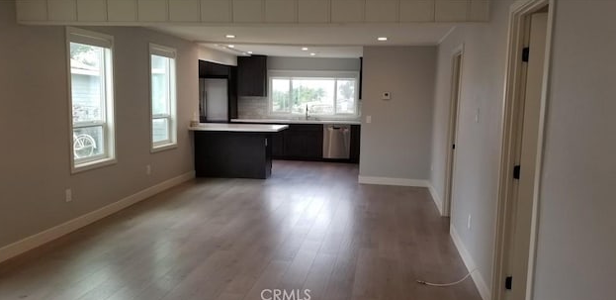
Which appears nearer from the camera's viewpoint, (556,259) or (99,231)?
(556,259)

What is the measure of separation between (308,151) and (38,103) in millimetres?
6301

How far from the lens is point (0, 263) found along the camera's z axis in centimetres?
365

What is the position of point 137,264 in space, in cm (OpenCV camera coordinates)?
(-135, 91, 369)

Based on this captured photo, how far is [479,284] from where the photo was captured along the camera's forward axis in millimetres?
3380

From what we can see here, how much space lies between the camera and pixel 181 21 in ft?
11.4

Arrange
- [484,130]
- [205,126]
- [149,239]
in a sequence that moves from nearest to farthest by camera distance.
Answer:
[484,130] < [149,239] < [205,126]

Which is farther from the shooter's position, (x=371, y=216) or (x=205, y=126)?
(x=205, y=126)

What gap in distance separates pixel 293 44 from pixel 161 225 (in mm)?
3641

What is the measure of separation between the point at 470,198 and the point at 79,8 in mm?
3428

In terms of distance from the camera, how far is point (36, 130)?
13.2 ft

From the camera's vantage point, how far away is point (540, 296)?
2122 mm

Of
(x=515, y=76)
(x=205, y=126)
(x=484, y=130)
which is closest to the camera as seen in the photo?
(x=515, y=76)

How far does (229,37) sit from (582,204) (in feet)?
18.0

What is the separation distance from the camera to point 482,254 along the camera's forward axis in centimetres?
339

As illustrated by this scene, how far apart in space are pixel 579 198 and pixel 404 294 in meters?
1.74

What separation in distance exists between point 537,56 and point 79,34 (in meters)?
4.06

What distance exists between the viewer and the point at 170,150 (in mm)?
6740

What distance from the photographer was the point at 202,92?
32.1ft

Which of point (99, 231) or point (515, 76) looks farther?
point (99, 231)

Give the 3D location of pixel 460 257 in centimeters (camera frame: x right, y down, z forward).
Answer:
(132, 93, 403)

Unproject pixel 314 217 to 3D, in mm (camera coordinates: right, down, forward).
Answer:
(78, 758, 5254)

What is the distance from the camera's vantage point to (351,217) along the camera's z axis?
17.4 feet
